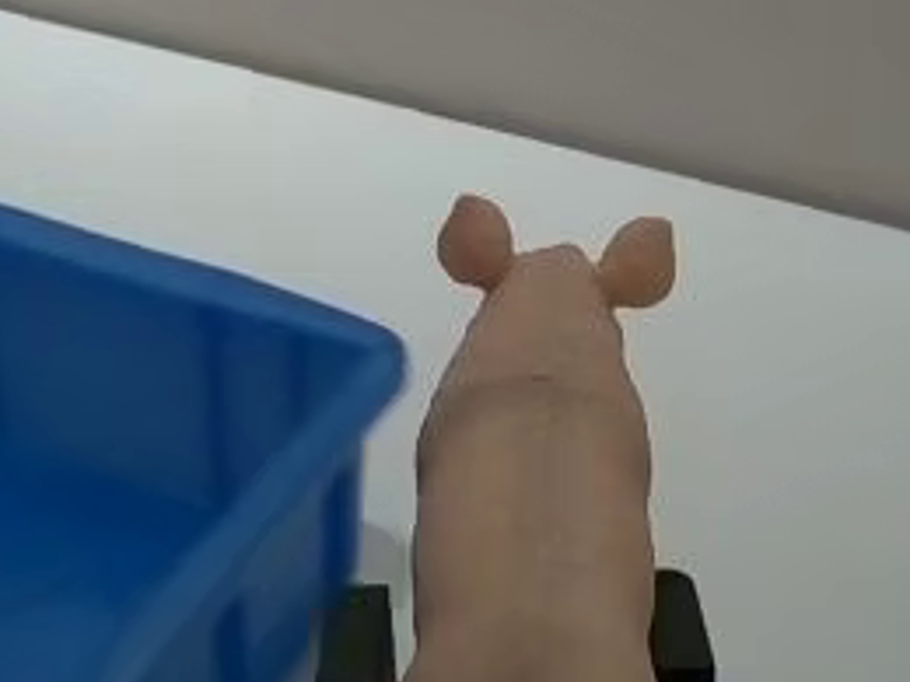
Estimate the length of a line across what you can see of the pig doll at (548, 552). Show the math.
Physical size ≈ 2.8 cm
Endpoints: (413, 541), (654, 561)
Size in pixels = sqrt((654 - 413)^2 + (561 - 541)^2) = 242 px
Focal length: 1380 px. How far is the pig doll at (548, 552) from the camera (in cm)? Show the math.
Depth = focal length * physical size / size in pixels = 1380 * 2.8 / 242 = 16.0 cm
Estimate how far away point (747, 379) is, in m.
0.446
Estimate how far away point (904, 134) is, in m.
0.523
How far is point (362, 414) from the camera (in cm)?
30.4
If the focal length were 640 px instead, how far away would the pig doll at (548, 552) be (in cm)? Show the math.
Depth = focal length * physical size / size in pixels = 640 * 2.8 / 242 = 7.4 cm
